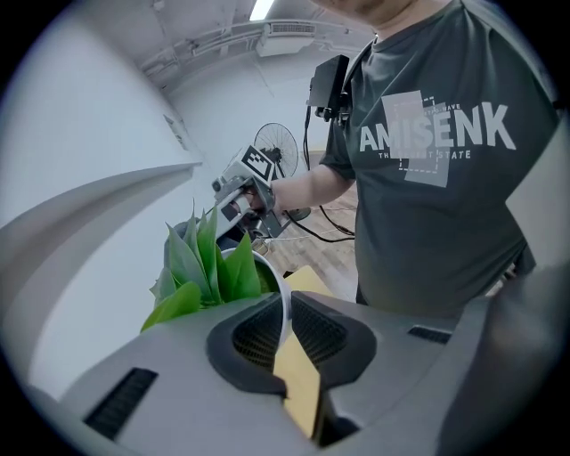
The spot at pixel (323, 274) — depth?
Approx. 51.1 inches
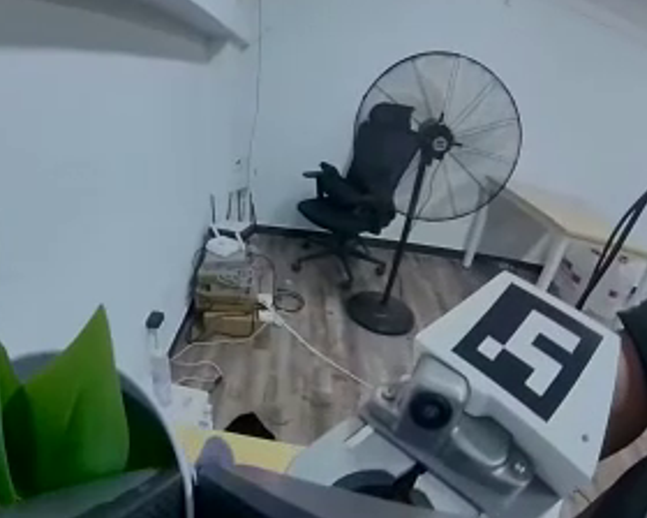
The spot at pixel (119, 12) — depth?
Approx. 29.8 inches
